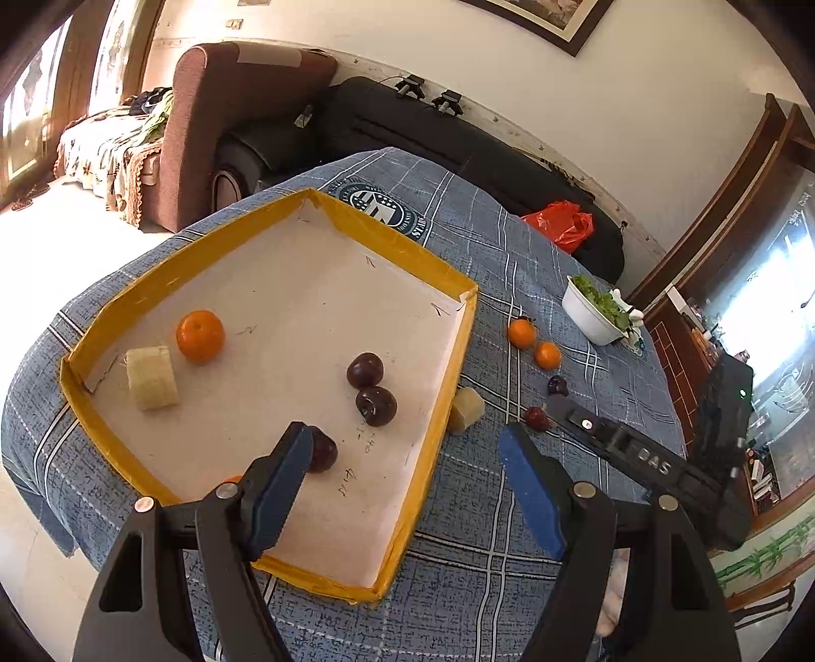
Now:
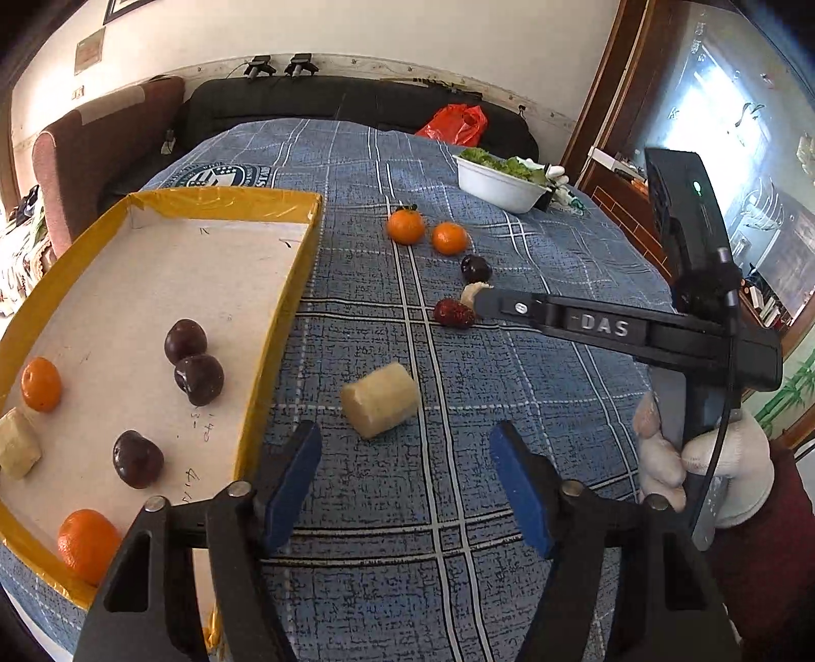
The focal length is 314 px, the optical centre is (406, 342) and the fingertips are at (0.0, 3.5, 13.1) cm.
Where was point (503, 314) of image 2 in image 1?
[569, 423]
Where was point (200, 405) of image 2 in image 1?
[370, 425]
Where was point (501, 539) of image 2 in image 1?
[522, 574]
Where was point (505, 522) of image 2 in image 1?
[527, 564]
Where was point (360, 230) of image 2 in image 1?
[489, 321]
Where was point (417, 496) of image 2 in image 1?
[487, 531]
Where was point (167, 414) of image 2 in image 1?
[335, 419]
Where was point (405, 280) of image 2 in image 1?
[511, 379]
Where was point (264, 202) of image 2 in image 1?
[430, 267]
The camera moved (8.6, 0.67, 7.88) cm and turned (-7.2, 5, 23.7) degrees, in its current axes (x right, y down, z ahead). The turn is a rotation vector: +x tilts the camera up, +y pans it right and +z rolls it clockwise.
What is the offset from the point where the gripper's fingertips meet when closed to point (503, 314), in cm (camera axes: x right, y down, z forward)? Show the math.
Match in image 1: (569, 423)
Lens distortion: too large to triangulate
Depth by eye ~ 17.7 cm
Right of the camera ~ 5.7 cm
Down from the camera ~ -1.7 cm
Offset = (right, down, depth) - fingertips = (5.7, -1.7, 17.7) - (0.0, 3.5, 13.1) = (5.7, -5.2, 4.6) cm
Between the fingers? no
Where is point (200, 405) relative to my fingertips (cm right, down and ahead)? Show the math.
Match in image 1: (370, 425)
Lens distortion: too large to triangulate
Depth by eye ~ 13.8 cm
Right of the camera ~ -10.9 cm
Down from the camera ~ 3.3 cm
Offset = (right, down, depth) - fingertips = (-10.9, 3.3, 13.8) - (0.0, 3.5, 13.1) = (-10.9, -0.2, 0.7) cm
Between the fingers? no
